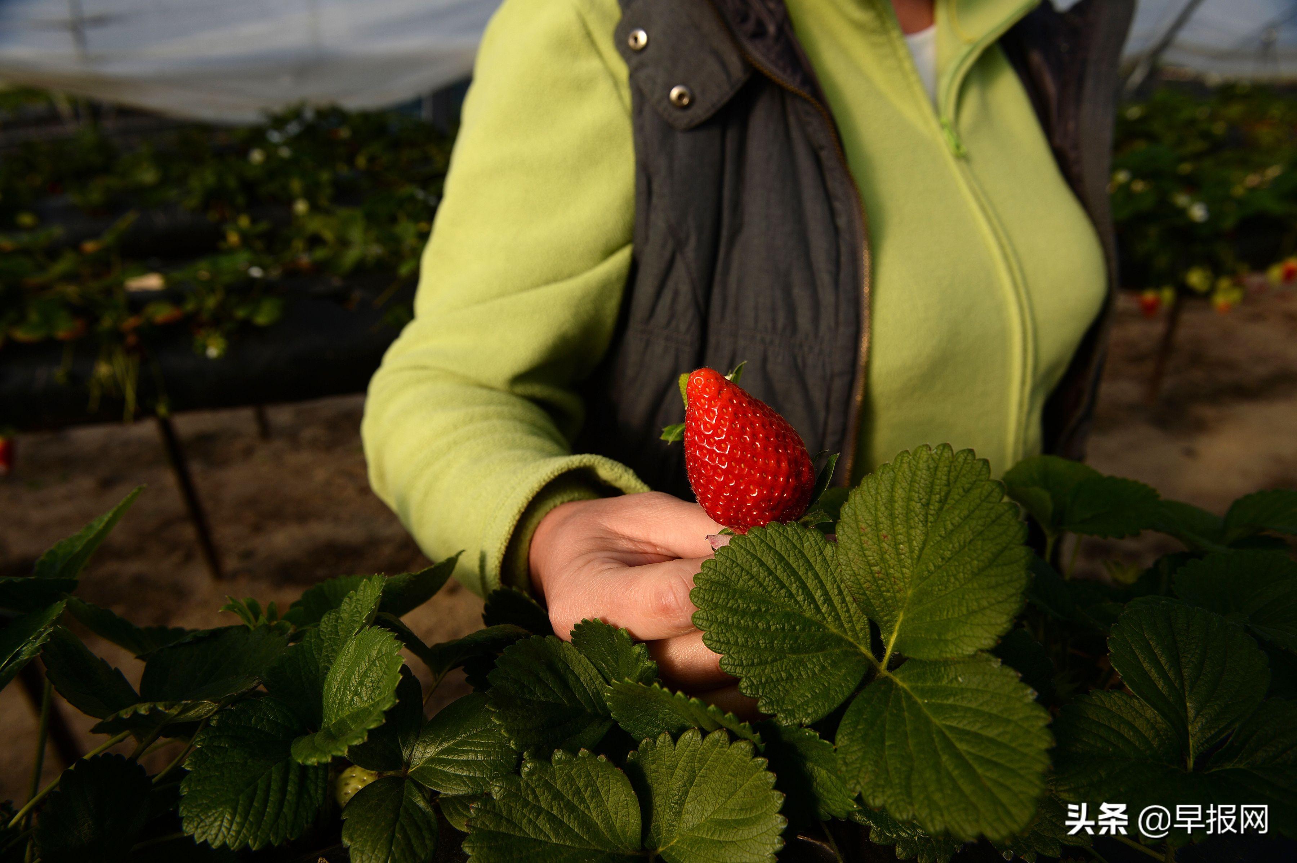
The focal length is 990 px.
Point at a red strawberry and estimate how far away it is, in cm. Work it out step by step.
Pixel: (742, 455)
Edges: (690, 375), (784, 520)
Span in the image = √((784 − 690)² + (520 − 375)²) = 173 px
True span ≈ 5.6 cm
Depth = focal length × true span / span in the image = 990 × 5.6 / 173 = 32.0 cm
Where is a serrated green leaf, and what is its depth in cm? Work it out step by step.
Pixel: (948, 745)
Edges: (839, 724), (1047, 766)
Span in the image = √((1047 − 839)² + (766 − 724)²) = 212 px
True span ≈ 5.4 cm
Depth = focal length × true span / span in the image = 990 × 5.4 / 212 = 25.2 cm
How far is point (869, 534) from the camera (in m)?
0.28
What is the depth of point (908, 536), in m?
0.28
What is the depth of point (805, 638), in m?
0.28
